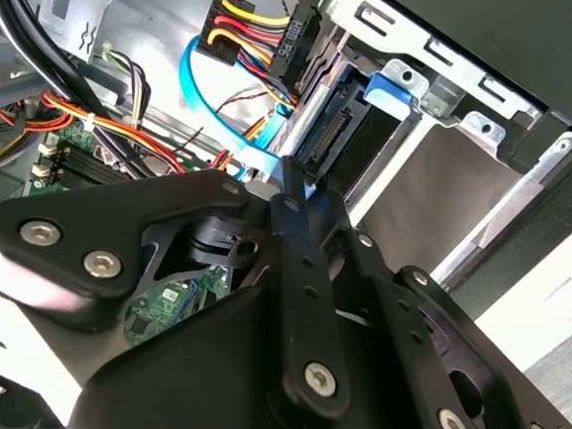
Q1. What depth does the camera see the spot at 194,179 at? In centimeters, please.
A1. 11

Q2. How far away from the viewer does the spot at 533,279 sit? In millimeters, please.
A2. 369

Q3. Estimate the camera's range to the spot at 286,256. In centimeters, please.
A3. 9

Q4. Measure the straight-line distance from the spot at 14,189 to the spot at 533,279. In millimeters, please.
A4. 468

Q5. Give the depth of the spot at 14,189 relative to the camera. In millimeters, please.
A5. 319

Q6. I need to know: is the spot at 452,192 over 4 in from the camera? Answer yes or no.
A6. yes

